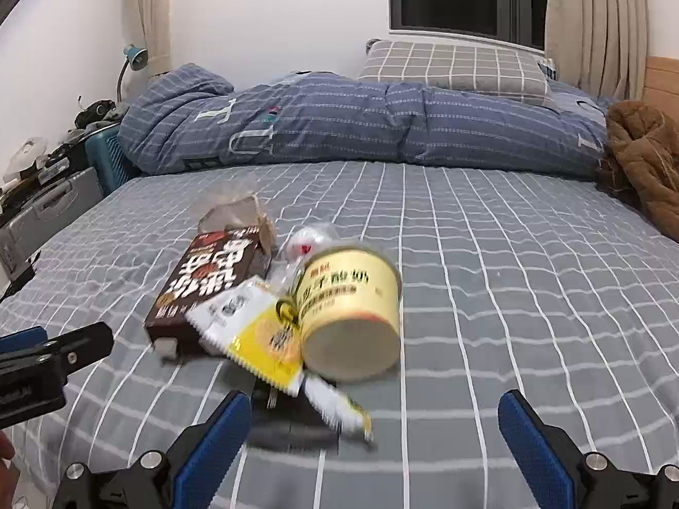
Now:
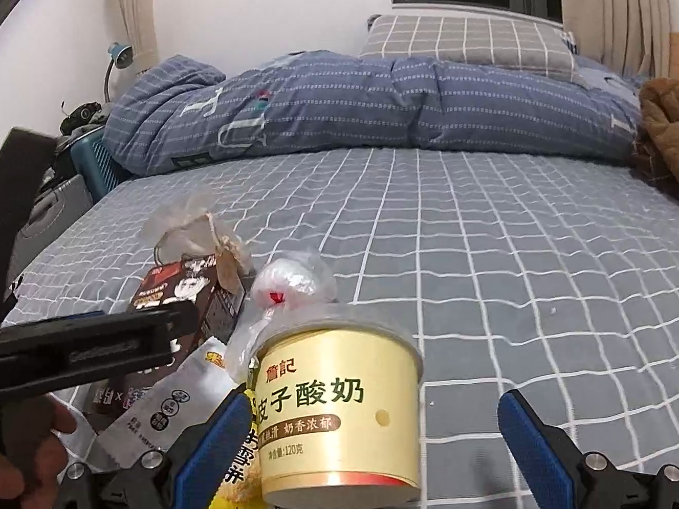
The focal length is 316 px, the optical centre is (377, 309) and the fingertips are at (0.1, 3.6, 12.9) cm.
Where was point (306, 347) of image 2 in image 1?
[336, 258]
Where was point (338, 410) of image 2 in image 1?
[355, 284]
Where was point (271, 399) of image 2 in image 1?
[313, 285]
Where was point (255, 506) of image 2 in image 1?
[292, 363]
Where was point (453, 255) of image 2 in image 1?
[427, 239]
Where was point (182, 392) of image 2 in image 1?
[243, 296]
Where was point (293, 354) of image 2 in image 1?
[328, 261]
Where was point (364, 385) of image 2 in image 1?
[369, 275]
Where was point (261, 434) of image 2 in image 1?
[305, 306]
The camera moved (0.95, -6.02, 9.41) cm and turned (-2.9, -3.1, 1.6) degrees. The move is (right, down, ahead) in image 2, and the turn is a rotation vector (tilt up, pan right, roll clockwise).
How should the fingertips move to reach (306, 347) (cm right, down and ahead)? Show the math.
In image 1: (336, 258)
Lens distortion: small
With the camera's turn undone = (336, 258) rotated by (2.9, 3.1, -1.6) degrees = (351, 243)
Parallax in y = 243 - 347 = -104 px
Pixels from centre = 243 - 309 = -66 px
Depth = (focal length · move down - pixels from centre · move ahead) / parallax = (316 · (-6.02) - (-66) · 9.41) / (-104) = (-1902.32 - (-621.06)) / (-104) = -1281.26 / (-104) = 12.3 cm
Right of the camera = (x - centre x) · depth / focal length = (306 - 377) · 12.3 / 316 = -2.8 cm
Down from the camera = (y - centre y) · depth / focal length = (347 - 309) · 12.3 / 316 = 1.5 cm
Offset = (right, down, depth) - fingertips = (-2.8, 1.5, 12.3) - (0.1, 3.6, 12.9) = (-2.9, -2.1, -0.6) cm
Between the fingers? no
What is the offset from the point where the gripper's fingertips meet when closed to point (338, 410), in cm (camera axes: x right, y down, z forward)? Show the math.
In image 1: (355, 284)
Lens distortion: small
With the camera's turn undone = (355, 284) rotated by (2.9, 3.1, -1.6) degrees = (371, 268)
Parallax in y = 268 - 410 = -142 px
Pixels from centre = 268 - 309 = -41 px
Depth = (focal length · move down - pixels from centre · move ahead) / parallax = (316 · (-6.02) - (-41) · 9.41) / (-142) = (-1902.32 - (-385.81)) / (-142) = -1516.51 / (-142) = 10.7 cm
Right of the camera ≈ -1.4 cm
Down from the camera ≈ 3.6 cm
Offset = (right, down, depth) - fingertips = (-1.4, 3.6, 10.7) - (0.1, 3.6, 12.9) = (-1.5, 0.0, -2.2) cm
Between the fingers? yes
